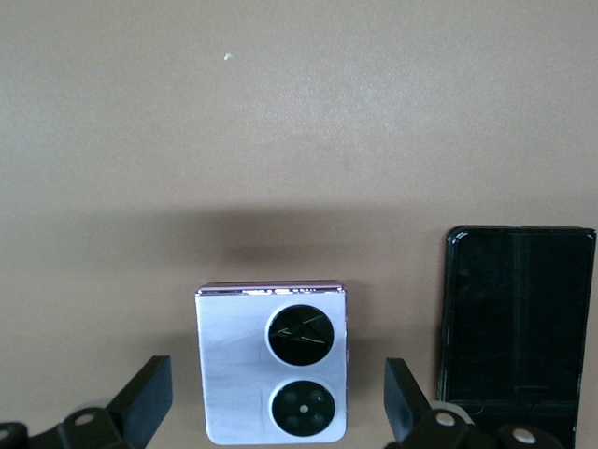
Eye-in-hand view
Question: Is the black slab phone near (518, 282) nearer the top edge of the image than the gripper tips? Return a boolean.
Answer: true

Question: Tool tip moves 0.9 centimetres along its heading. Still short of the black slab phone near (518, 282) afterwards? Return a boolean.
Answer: true

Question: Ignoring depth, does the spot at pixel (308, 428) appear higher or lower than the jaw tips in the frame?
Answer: lower

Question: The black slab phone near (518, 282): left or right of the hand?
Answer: right

